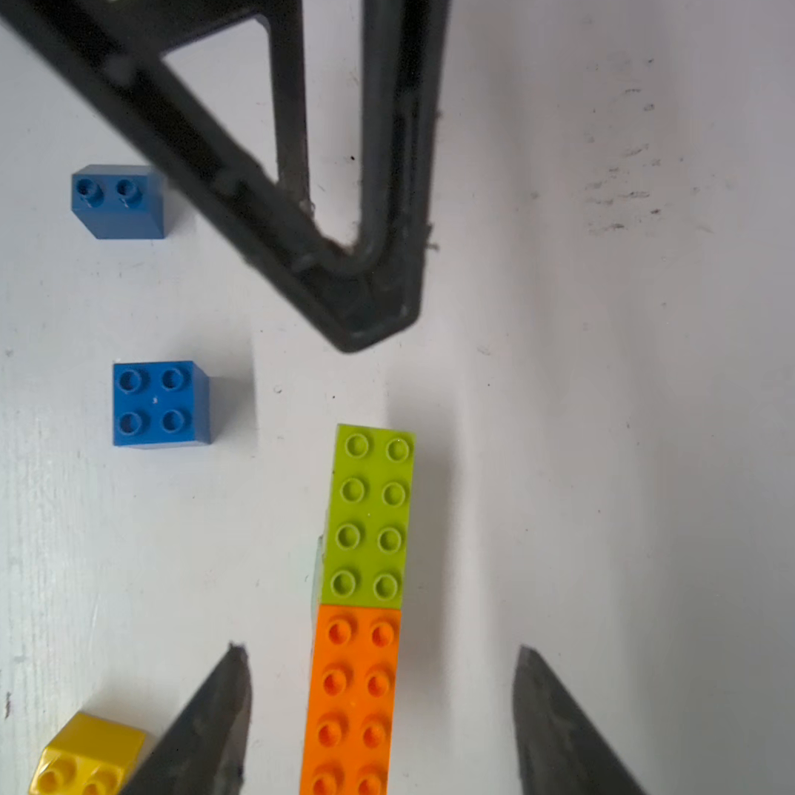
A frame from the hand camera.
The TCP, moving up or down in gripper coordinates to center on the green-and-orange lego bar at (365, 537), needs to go 5cm down.
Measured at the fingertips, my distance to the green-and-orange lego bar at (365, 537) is 10cm.
